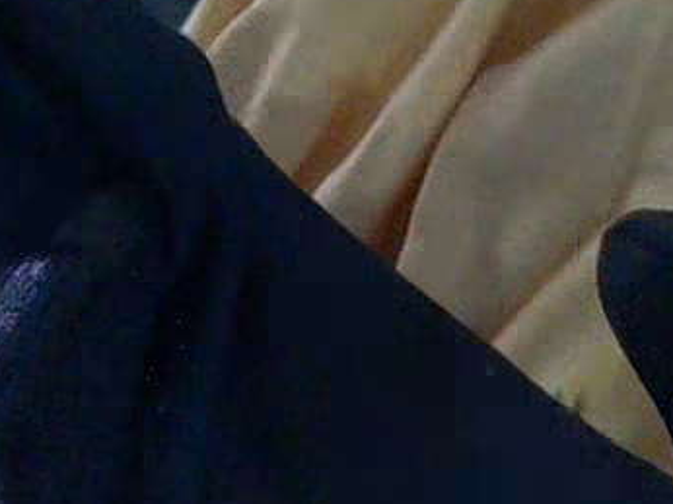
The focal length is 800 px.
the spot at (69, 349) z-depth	72 mm.
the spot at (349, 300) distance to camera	114 mm.
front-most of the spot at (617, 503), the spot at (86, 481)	The spot at (86, 481).
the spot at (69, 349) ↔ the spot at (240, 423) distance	42 mm.
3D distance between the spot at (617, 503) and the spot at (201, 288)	62 mm.
